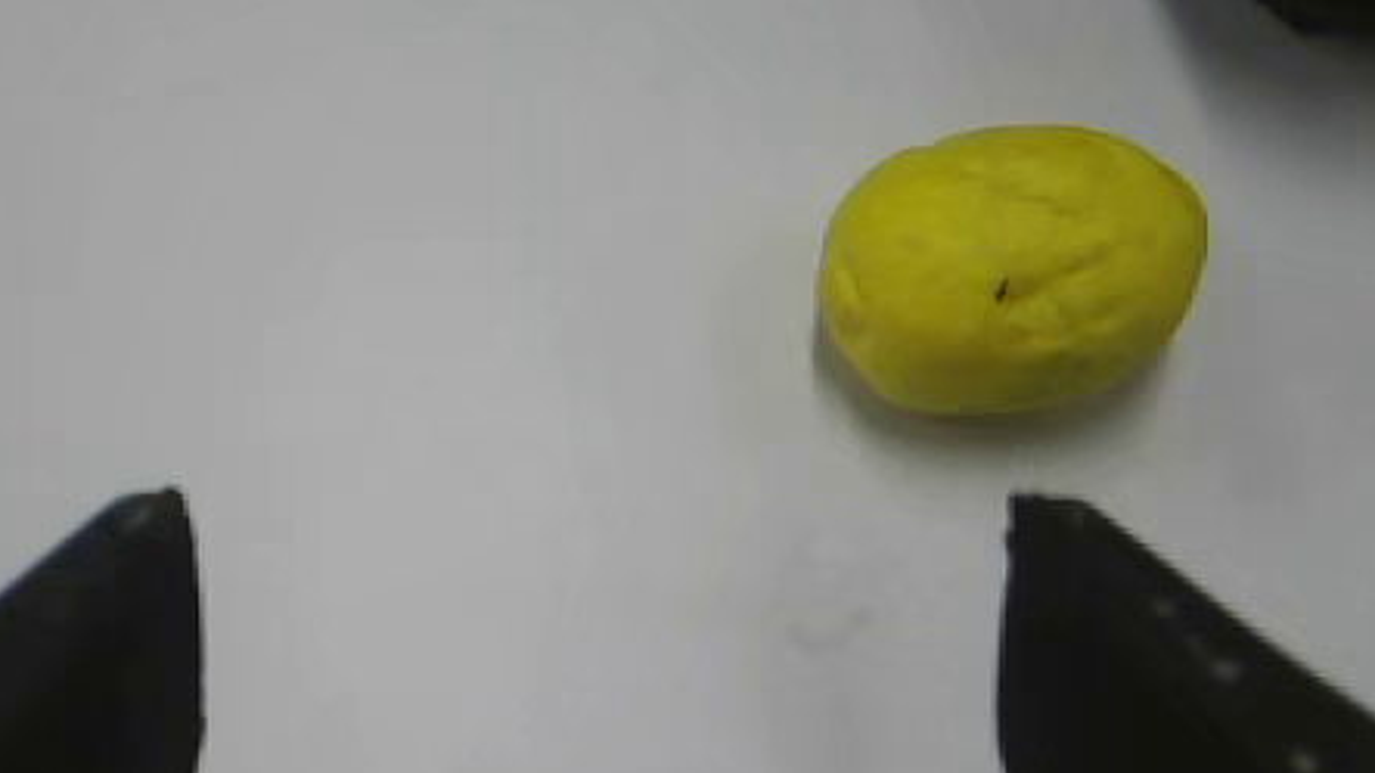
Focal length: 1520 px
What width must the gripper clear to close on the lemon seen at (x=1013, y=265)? Roughly 81 millimetres
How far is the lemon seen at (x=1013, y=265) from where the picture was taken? Roughly 313 millimetres
